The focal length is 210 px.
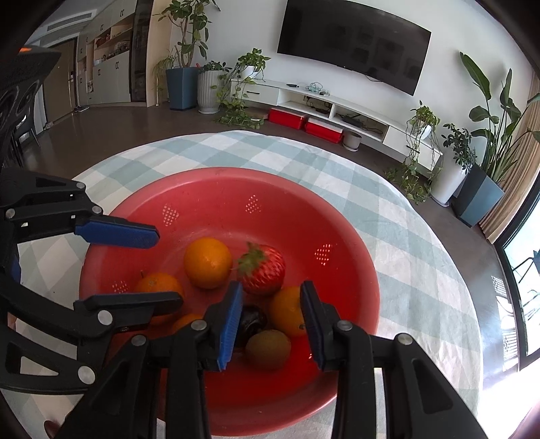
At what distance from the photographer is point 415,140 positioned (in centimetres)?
123.0

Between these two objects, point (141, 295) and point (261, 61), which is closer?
point (141, 295)

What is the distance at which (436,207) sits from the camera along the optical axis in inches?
53.89

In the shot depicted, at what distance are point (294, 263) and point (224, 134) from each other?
12.33 inches

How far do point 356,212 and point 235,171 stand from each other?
173 millimetres

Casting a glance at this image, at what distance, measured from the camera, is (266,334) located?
0.389 feet

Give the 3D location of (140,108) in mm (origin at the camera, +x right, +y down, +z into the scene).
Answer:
(-1808, -1750, 2067)

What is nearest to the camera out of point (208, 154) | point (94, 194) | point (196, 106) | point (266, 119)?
point (94, 194)

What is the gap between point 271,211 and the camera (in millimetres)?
190

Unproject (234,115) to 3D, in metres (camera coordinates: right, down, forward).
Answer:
(-0.350, -1.140, 1.727)

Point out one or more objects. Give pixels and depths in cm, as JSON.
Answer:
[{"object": "dark fruit", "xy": [251, 320], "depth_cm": 12.6}, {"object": "green-and-white checked cloth", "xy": [405, 216], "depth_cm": 28.6}, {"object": "kiwi", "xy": [268, 350], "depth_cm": 11.1}, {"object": "red colander bowl", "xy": [338, 243], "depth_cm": 15.6}, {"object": "strawberry", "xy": [263, 269], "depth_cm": 14.5}]

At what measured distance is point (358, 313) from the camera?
0.109 meters

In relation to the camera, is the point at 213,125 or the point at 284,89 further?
the point at 213,125

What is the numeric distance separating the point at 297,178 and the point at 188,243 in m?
0.189

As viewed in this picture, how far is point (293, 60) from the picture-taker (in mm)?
1494

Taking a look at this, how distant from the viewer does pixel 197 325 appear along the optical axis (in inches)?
3.04

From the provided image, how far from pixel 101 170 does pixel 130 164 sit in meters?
0.061

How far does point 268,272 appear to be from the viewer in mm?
145
